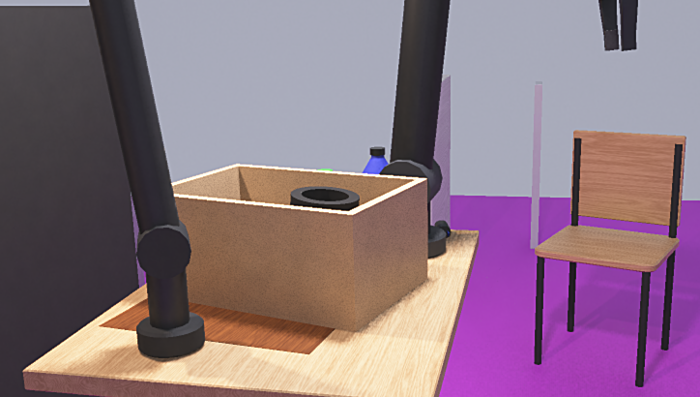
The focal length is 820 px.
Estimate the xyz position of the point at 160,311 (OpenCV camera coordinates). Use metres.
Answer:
(-0.252, 0.149, 1.078)

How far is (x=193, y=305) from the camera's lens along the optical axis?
4.166 ft

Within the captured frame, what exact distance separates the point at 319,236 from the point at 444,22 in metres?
0.487

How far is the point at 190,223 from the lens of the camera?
124.9 centimetres

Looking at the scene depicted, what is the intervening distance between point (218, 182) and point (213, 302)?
0.863ft

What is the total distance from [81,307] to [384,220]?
2.491 feet

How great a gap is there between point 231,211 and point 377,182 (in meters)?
0.274

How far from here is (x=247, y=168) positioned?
1.481 metres

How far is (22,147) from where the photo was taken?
1439mm

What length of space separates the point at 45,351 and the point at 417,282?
720mm

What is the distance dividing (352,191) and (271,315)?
11.13 inches

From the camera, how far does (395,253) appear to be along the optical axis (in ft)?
4.089

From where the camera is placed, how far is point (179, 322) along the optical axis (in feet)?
3.567

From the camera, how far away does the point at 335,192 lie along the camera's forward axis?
133.6 centimetres

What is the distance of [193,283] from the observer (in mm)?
1272

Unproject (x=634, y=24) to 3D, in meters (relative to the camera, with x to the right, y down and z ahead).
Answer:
(0.448, -0.273, 1.299)

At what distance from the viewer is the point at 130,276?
6.015 ft

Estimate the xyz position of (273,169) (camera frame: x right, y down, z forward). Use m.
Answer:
(-0.137, -0.051, 1.456)
